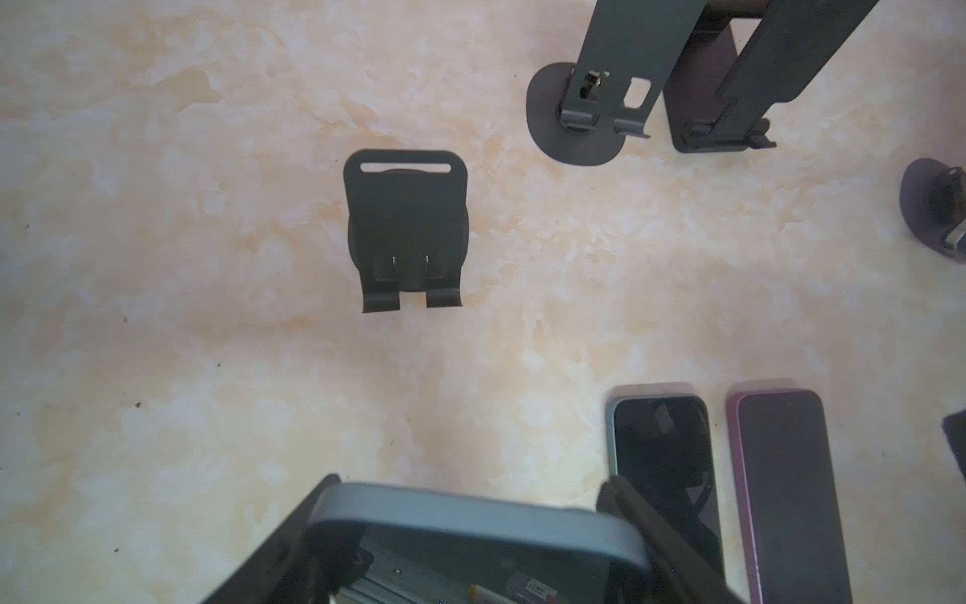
Would you say the black phone stand at (407, 204) is wider than 10 cm? Reply YES or NO. Answer: NO
At what distance from the camera does the black phone stand at (407, 204) appear? Answer: 16.3 cm, roughly.
